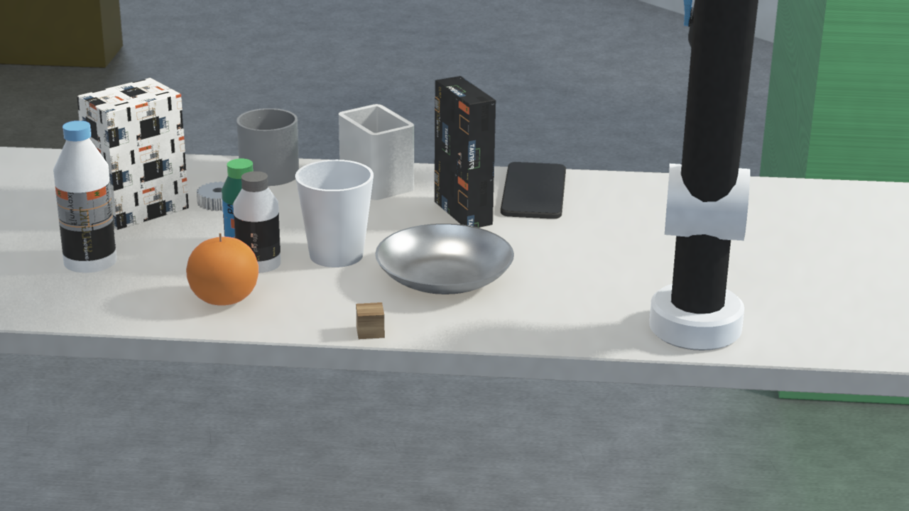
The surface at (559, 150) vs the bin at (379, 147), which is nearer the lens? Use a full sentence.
In the comparison between the surface at (559, 150) and the bin at (379, 147), the closer to the camera is the bin at (379, 147).
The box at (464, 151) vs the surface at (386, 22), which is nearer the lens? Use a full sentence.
In the comparison between the box at (464, 151) and the surface at (386, 22), the closer to the camera is the box at (464, 151).
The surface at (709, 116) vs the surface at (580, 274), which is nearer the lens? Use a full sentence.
In the comparison between the surface at (709, 116) and the surface at (580, 274), the closer to the camera is the surface at (709, 116).
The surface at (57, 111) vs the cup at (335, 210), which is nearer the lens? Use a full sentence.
In the comparison between the surface at (57, 111) and the cup at (335, 210), the closer to the camera is the cup at (335, 210).
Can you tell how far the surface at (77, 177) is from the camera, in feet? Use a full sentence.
The surface at (77, 177) appears at a camera distance of 5.9 ft.
